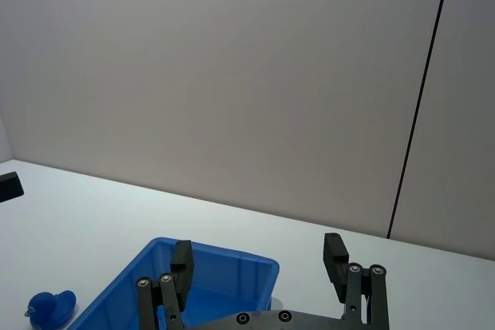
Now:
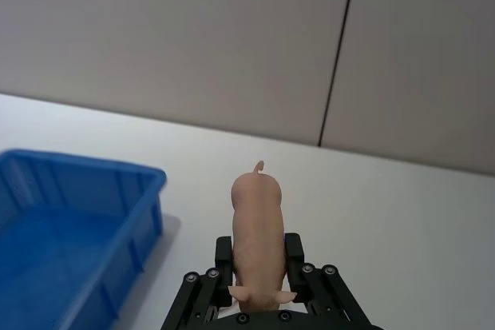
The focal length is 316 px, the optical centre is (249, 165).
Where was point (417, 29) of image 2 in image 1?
[474, 147]
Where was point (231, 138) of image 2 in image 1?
[310, 228]
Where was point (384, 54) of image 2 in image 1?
[445, 165]
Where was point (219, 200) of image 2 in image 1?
[310, 286]
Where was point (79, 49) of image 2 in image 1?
[188, 152]
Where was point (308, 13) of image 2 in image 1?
[379, 133]
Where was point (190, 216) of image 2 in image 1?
[289, 299]
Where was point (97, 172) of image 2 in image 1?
[223, 259]
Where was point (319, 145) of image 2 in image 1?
[388, 237]
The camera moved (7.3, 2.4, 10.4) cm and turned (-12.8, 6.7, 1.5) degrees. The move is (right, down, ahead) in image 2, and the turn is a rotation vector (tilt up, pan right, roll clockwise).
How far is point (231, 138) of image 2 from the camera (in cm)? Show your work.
In image 1: (310, 228)
Lens distortion: small
Without the rotation = (310, 228) rotated by (12.8, -6.7, -1.5) degrees = (272, 155)
Shift in x = 272 − 231 = 41 px
Pixels from centre = 272 − 249 = 23 px
Depth = (focal length × move right − pixels from centre × move ahead) / shift = (316 × 7.3 − 23 × 10.4) / 41 = (2306.8 − 239.2) / 41 = 2067.6 / 41 = 50.4 cm
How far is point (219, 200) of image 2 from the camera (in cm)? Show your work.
In image 1: (310, 286)
Lens distortion: small
Without the rotation = (310, 286) rotated by (12.8, -6.7, -1.5) degrees = (272, 208)
Shift in x = 272 − 219 = 53 px
Pixels from centre = 272 − 249 = 23 px
Depth = (focal length × move right − pixels from centre × move ahead) / shift = (316 × 7.3 − 23 × 10.4) / 53 = (2306.8 − 239.2) / 53 = 2067.6 / 53 = 39.0 cm
